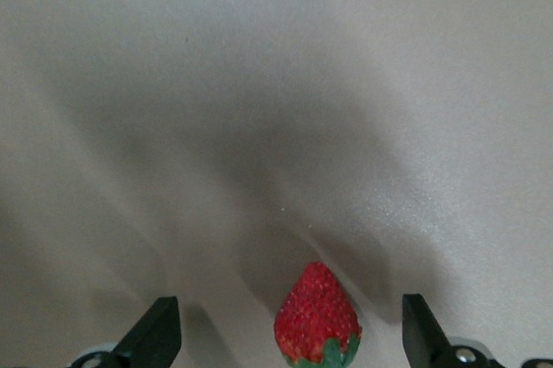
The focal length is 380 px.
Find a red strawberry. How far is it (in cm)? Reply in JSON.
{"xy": [318, 330], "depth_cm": 13.2}
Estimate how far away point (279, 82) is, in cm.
14.6
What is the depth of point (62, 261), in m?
0.151
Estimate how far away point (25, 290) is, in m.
0.152
